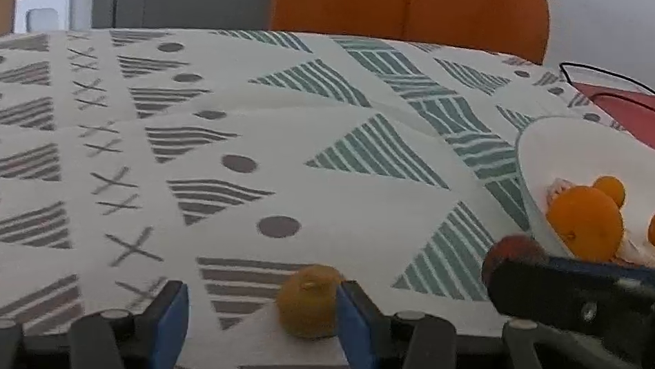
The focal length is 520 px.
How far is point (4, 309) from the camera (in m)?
0.161
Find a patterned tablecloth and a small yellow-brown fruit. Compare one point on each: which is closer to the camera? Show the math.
Patterned tablecloth: at (8, 152), depth ≈ 23.2 cm
Small yellow-brown fruit: at (308, 302), depth ≈ 17.2 cm
Compare the depths: 17.2 < 23.2
Closer: small yellow-brown fruit
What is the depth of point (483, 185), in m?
0.277
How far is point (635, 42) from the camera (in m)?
0.771
